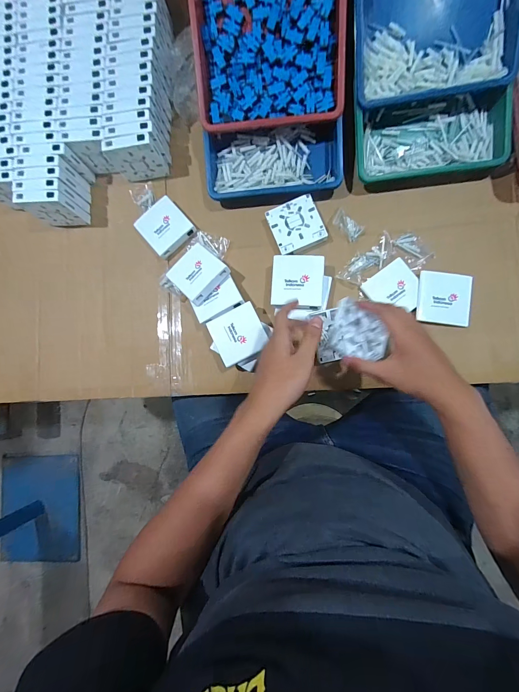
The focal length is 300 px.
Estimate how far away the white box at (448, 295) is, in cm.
49.6
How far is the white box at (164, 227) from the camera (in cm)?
56.1
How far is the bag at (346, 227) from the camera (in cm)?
52.2
